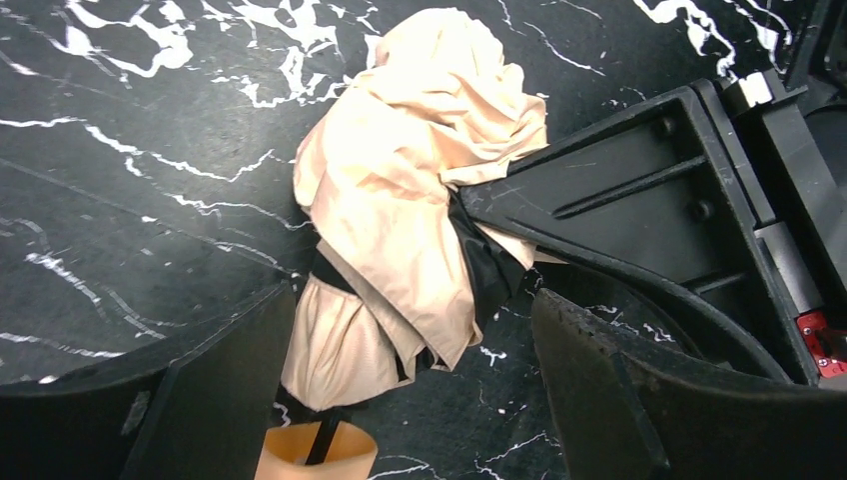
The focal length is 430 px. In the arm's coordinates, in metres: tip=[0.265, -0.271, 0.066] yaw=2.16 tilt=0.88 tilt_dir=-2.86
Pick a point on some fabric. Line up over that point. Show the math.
Fabric: pixel (430, 122)
Where the gripper would land: (408, 295)
Gap right in the picture ~ 0.005 m
Gap up in the picture ~ 0.058 m
Picture right, in the arm's axes = (cos(yaw), sin(yaw)) = (cos(2.16), sin(2.16)) = (-0.556, 0.831)
Picture up, in the arm's axes = (-sin(yaw), cos(yaw)) = (-0.831, -0.556)
Move = gap right * picture right + gap up * picture up = 0.005 * (-0.556, 0.831) + 0.058 * (-0.831, -0.556) = (-0.051, -0.028) m
New position = tip + move = (0.265, -0.271) + (-0.051, -0.028) = (0.214, -0.299) m
Distance to move = sqrt((-0.051)**2 + (-0.028)**2) = 0.058 m
Lined up before the move (within 0.02 m)? 0.058 >= 0.02, so no
